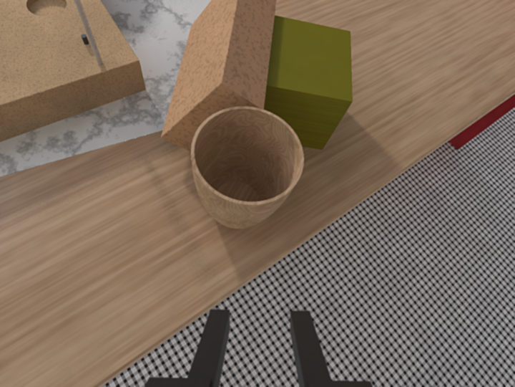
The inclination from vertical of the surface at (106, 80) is 0°.
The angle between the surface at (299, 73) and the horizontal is 0°.
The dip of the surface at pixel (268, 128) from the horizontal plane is 88°.
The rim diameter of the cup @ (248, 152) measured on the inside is 73 millimeters.
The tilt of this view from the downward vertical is 26°.
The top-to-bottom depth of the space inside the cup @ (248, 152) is 91 millimeters.
